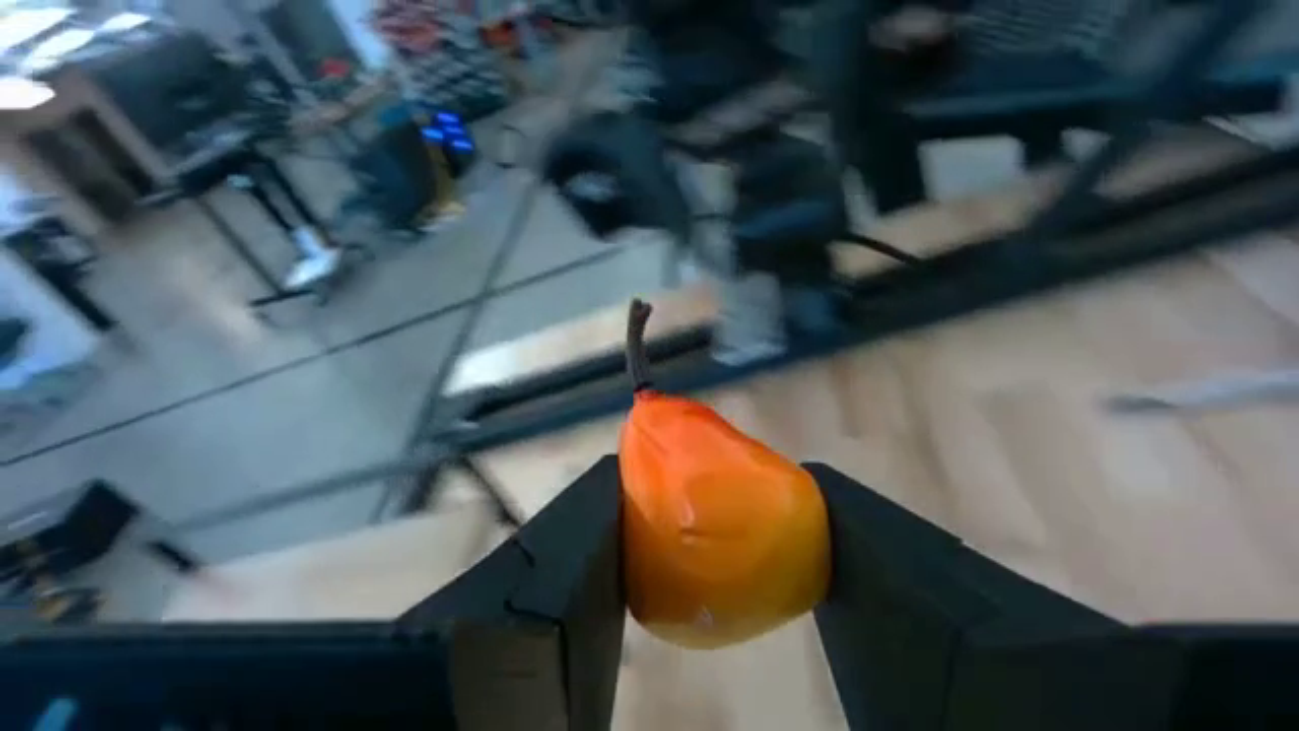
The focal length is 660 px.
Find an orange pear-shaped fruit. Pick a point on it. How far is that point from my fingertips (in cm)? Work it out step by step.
Where the fingertips would meet: pixel (716, 486), depth ≈ 11.0 cm
Orange pear-shaped fruit: pixel (715, 522), depth ≈ 8.2 cm
Forward = object depth - fingertip depth = 8.2 - 11.0 = -2.8 cm
Right of the fingertips ≈ -0.3 cm
Down from the fingertips ≈ 0.0 cm
Total distance = √(forward² + right² + down²) = √((-2.8)² + (-0.3)² + 0.0²) = 2.8 cm
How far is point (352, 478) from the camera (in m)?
2.303
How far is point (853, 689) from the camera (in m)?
0.083
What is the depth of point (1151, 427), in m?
0.369
